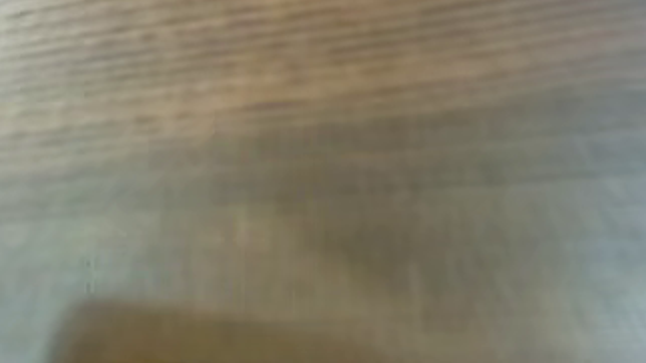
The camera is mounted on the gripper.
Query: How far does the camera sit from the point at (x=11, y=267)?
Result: 16.6 cm
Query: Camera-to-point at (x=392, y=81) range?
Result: 15.0 cm
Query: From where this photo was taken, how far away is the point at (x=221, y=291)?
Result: 17.2 cm
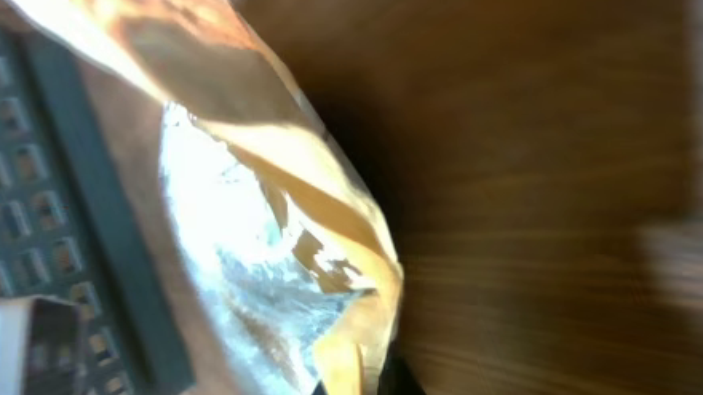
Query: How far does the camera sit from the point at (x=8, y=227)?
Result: 36.6 cm
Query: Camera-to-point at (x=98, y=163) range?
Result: 40.8 cm
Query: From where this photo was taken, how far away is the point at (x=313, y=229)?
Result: 10.4 cm
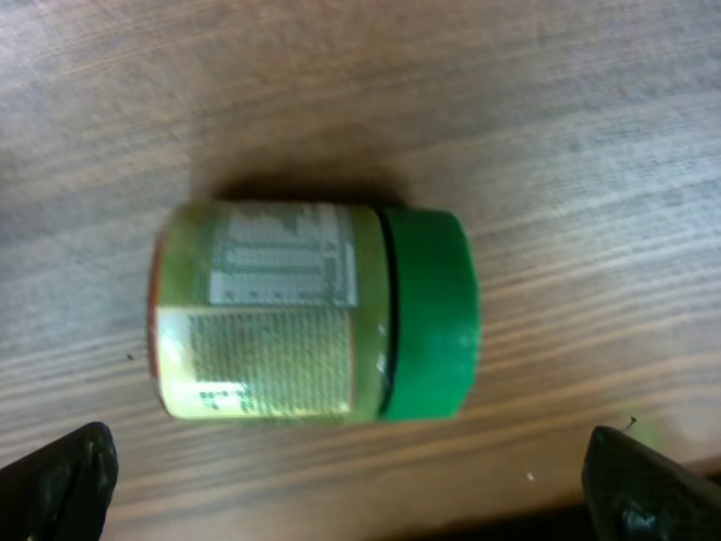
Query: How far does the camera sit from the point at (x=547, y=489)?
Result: 30.3 cm
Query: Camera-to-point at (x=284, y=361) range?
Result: 11.7 cm
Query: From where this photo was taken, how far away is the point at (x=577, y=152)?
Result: 16.8 cm
